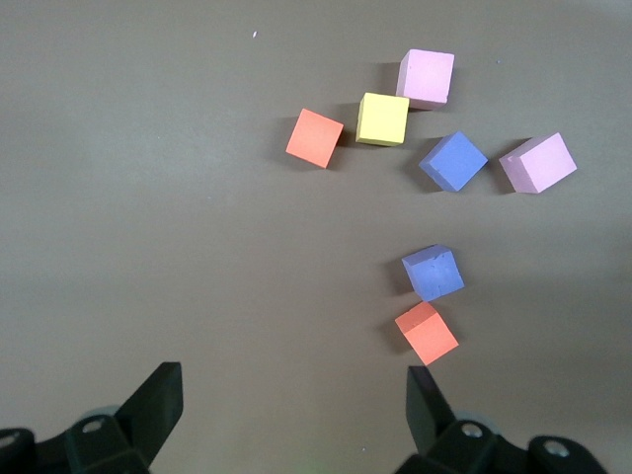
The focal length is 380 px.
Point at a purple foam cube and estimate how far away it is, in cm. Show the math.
Pixel: (431, 267)
Edges: (423, 249), (442, 294)
Size in pixels = sqrt((442 - 423)^2 + (294 - 249)^2) = 49 px
Physical size: about 7.4 cm
Distance = focal length * physical size / size in pixels = 380 * 7.4 / 49 = 57.4 cm
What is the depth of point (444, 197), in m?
0.592
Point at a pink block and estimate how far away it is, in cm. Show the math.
Pixel: (540, 162)
Edges: (525, 142), (551, 185)
Size in pixels = sqrt((551 - 525)^2 + (185 - 142)^2) = 50 px
Physical size: about 7.2 cm
Distance = focal length * physical size / size in pixels = 380 * 7.2 / 50 = 54.7 cm
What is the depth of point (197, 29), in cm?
55.2
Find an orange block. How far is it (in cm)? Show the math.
Pixel: (314, 137)
Edges: (305, 160), (323, 116)
Size in pixels = sqrt((323 - 305)^2 + (160 - 116)^2) = 48 px
Physical size: about 6.3 cm
Distance = focal length * physical size / size in pixels = 380 * 6.3 / 48 = 49.9 cm
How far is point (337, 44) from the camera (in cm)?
55.7
